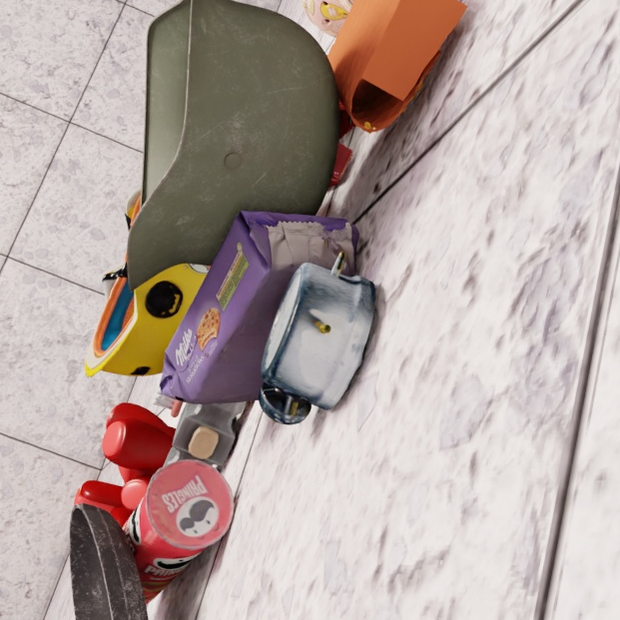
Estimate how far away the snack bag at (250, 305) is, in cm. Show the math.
Edges: (311, 215), (210, 403)
Physical size ≈ 16.3 cm
Apparent size = √((311 - 210)² + (403 - 215)²) = 213 px
Focal length ≈ 920 px
Depth = focal length · physical size / apparent size = 920 · 16.3 / 213 = 70.4 cm
